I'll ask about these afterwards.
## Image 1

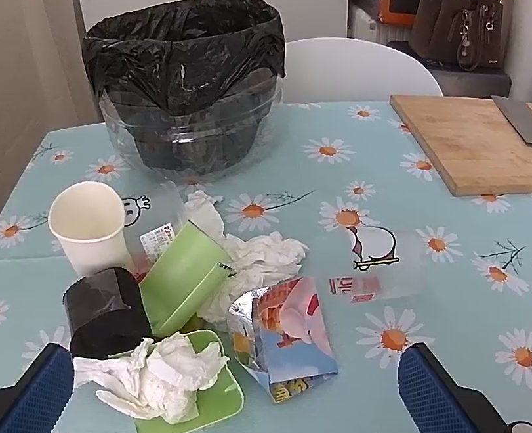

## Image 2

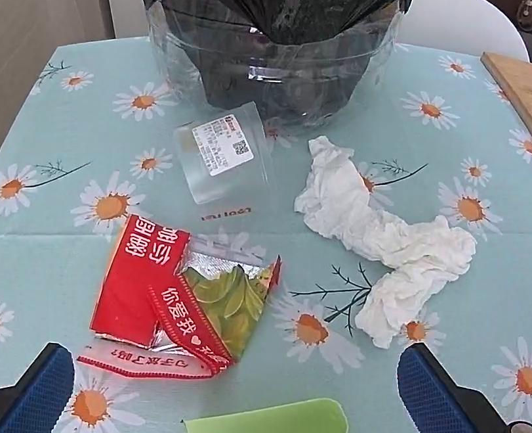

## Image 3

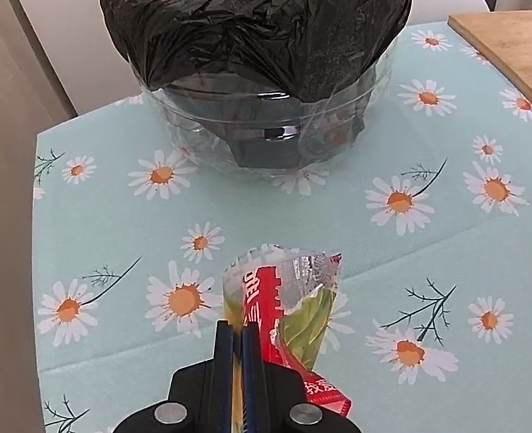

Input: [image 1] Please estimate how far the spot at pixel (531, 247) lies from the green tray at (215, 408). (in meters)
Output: That's roughly 0.392 m.
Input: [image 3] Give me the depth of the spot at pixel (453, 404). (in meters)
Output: That's 0.249 m.
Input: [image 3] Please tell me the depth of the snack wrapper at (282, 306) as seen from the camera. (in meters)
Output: Somewhere near 0.138 m.
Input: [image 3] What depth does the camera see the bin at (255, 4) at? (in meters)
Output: It's about 0.198 m away.
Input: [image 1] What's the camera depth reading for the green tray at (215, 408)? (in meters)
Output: 0.263 m or so.
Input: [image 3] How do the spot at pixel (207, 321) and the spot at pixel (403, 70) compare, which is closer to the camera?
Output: Going with the spot at pixel (207, 321).
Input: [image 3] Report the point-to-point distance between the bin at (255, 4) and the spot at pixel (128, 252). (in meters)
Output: Best guess: 0.236 m.
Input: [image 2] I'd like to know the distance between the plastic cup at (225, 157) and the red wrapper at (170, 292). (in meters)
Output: approx 0.093 m
